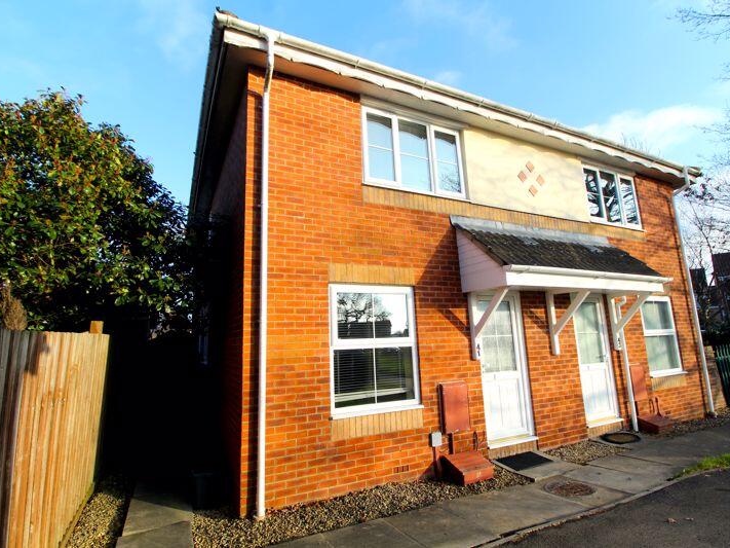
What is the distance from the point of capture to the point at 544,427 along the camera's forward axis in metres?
6.72

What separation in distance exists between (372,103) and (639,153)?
267 inches

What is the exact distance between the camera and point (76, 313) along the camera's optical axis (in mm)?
6410

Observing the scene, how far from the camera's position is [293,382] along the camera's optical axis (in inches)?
190

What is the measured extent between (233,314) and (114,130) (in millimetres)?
4173

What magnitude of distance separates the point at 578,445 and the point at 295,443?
508 cm

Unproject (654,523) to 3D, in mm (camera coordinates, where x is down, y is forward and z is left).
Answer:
(2556, 4160, -2961)

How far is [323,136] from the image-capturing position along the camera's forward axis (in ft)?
18.8

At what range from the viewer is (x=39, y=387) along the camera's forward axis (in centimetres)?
285

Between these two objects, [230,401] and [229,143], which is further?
[229,143]

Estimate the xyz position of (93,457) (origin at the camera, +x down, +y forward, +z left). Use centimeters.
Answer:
(232, 491, 344)

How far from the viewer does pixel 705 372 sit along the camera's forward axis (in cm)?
951

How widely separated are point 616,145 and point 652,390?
520 cm

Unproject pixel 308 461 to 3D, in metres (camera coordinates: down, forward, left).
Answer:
(2.25, 4.75, 0.69)

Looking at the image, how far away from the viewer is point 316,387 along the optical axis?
4947 millimetres

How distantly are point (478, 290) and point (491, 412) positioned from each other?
6.47 feet

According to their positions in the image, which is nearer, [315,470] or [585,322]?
[315,470]

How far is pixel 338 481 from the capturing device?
16.0ft

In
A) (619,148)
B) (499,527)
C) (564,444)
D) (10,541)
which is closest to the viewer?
(10,541)

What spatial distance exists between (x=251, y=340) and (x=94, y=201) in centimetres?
341

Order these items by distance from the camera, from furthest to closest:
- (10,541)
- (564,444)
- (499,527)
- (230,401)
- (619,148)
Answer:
(619,148) → (564,444) → (230,401) → (499,527) → (10,541)

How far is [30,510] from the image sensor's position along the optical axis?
2653 mm

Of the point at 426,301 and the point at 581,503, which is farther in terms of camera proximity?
the point at 426,301
